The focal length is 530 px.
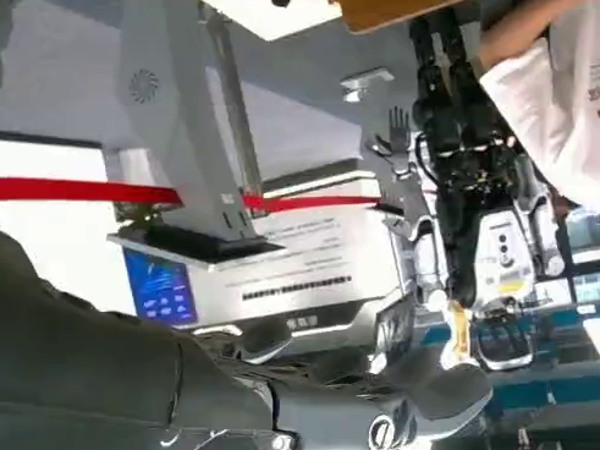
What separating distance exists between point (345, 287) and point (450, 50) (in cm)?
604.7

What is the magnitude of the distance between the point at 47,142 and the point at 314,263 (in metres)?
5.100

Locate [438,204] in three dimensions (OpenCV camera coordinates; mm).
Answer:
(580, -84, 2170)

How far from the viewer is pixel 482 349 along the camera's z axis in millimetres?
2166

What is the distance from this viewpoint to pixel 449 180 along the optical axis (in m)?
2.121

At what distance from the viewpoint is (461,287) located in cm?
208.6

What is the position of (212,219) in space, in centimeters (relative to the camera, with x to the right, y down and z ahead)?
(-23.1, -1.4, 144.7)

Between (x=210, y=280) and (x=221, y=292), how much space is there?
281 mm

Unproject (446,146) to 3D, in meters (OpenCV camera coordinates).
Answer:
(0.602, -0.322, 2.117)

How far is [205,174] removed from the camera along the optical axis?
1468mm

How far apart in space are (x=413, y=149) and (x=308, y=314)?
6.346 metres

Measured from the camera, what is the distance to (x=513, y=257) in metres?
2.032

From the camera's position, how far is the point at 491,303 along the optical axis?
6.679ft

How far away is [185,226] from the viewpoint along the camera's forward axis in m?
1.468

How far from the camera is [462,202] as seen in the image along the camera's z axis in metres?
2.136

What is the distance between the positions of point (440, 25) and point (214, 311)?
7374mm

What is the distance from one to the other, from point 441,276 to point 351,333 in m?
6.094

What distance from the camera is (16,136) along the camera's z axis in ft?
11.048
